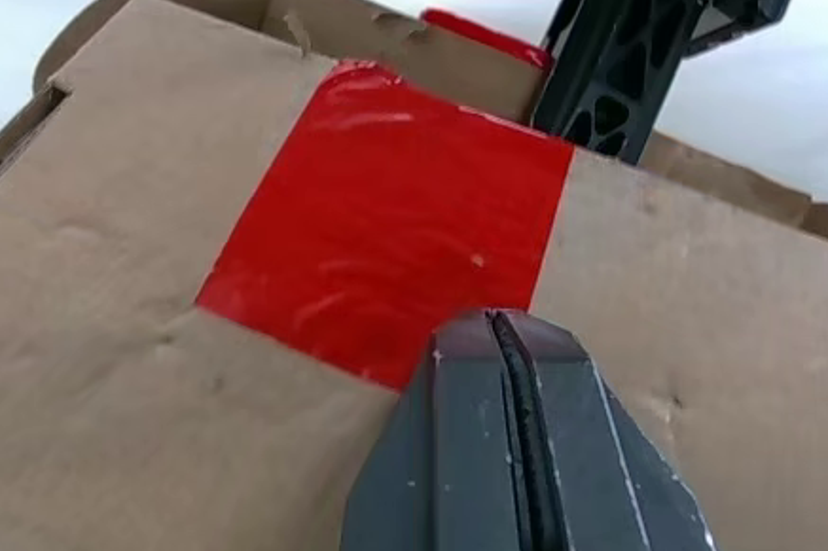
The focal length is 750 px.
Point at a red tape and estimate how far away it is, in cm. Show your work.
Position in the image: (383, 224)
Endpoints: (264, 175), (532, 290)
Size in the image = sqrt((532 - 264)^2 + (290 - 175)^2) = 292 px
Actual size ≈ 4.5 cm
Depth = focal length * actual size / size in the image = 750 * 4.5 / 292 = 11.6 cm
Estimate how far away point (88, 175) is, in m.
0.112
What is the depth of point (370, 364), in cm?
10.2
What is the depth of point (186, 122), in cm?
12.0
